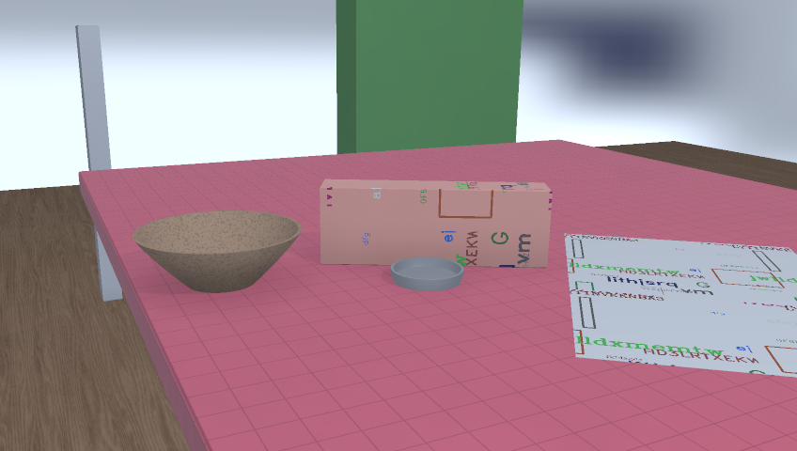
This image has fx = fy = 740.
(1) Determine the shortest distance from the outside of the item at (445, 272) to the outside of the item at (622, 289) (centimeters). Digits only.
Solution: 8.5
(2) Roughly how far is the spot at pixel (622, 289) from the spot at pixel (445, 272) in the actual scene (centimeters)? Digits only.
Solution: 14.1
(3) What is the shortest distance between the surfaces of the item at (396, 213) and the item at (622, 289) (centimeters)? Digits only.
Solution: 1.7
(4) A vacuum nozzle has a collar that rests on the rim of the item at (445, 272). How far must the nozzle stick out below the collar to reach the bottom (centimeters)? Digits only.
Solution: 0.8
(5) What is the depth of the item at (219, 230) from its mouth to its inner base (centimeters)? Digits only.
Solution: 3.7
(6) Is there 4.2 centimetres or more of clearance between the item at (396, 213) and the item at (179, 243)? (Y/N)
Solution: N
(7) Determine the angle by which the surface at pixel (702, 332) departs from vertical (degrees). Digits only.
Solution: 90
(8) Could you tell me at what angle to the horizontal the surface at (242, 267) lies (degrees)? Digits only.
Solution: 49
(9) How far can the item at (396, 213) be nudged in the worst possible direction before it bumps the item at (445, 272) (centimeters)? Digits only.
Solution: 0.5
